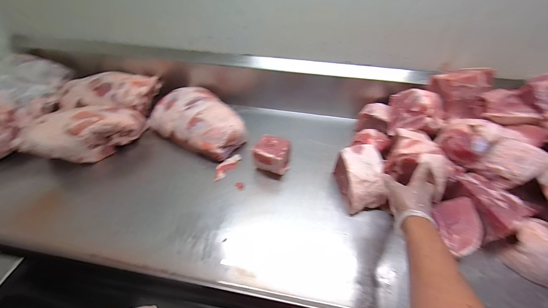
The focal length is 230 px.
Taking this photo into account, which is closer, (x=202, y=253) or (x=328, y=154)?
(x=202, y=253)

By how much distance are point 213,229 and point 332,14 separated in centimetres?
71.9

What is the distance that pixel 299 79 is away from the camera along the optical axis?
958 mm

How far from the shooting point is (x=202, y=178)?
2.306 feet

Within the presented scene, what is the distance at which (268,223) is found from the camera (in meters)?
0.611

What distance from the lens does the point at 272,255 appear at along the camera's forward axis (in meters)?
0.565

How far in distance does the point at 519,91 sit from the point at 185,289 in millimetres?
1530

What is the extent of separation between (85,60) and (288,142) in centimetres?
98.5

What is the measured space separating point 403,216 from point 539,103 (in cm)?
51.1

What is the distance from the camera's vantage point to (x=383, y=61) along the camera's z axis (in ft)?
2.423

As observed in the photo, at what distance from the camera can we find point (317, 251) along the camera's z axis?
0.574 meters

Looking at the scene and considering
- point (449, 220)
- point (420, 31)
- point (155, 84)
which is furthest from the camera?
point (155, 84)

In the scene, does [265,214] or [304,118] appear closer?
[265,214]

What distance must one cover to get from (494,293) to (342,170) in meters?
0.418

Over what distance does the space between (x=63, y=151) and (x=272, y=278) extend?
68.2 centimetres

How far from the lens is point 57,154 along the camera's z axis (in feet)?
2.157

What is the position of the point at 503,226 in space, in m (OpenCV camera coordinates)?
(0.497, 0.158, 0.502)

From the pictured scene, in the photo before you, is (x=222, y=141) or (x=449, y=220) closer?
(x=449, y=220)

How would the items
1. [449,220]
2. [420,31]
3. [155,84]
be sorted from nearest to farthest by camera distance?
[449,220] < [420,31] < [155,84]

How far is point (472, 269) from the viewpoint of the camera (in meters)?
0.545

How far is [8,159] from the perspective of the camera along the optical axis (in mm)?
716

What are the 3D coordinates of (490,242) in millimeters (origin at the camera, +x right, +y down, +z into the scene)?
(525, 215, 559)

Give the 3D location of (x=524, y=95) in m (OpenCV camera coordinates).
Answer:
(0.660, -0.155, 0.609)
